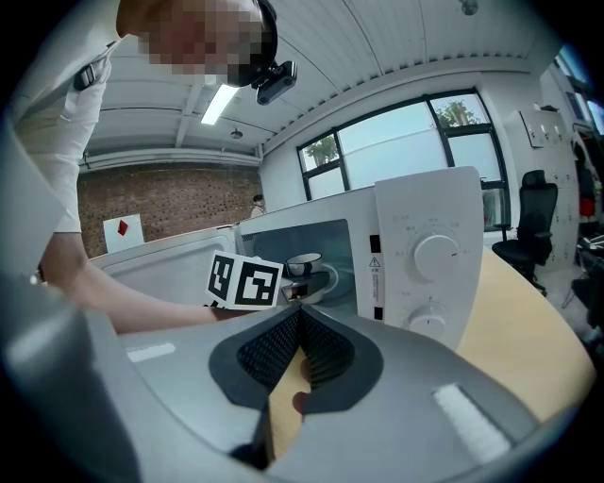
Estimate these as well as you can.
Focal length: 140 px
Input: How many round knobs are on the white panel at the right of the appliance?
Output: There are two round knobs on the panel.
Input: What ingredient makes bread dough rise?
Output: Yeast
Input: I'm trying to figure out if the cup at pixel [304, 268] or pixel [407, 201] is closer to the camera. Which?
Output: Pixel [407, 201], by the look of it.
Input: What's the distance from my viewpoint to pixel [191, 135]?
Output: 5.8 ft, roughly.
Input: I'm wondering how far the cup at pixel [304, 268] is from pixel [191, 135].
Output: Somewhere around 10.1 ft.
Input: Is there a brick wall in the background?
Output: Yes, there is a brick wall on the left side of the background.
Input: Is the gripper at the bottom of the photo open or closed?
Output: The gripper looks closed, with its dark jaws meeting at the tips.
